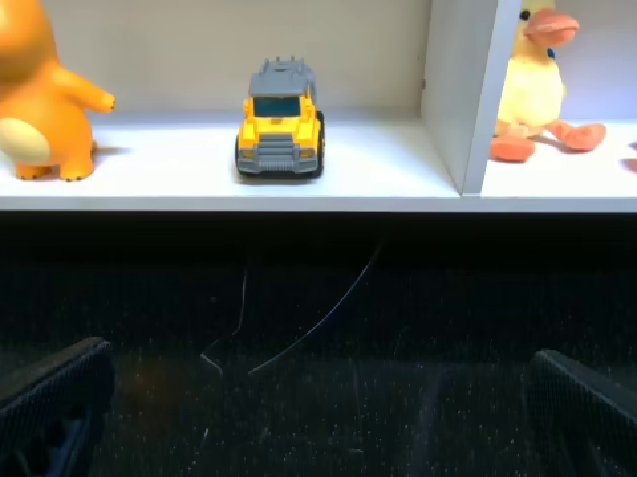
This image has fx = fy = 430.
The point at (220,96) and the point at (515,269): which of them is farther from the lens?
point at (220,96)
Distance of the point at (207,23) from the lens? In millimeters, please. Just the number.
406
From the camera's point of view, which is nearer: the point at (145,411) or the point at (65,447)?
point at (65,447)
How far away from the viewer does the point at (222,149) sit? In millimeters, please. Just the number.
370
Taking 830 mm as the threshold, is the point at (547,260) beyond it from the camera?
No
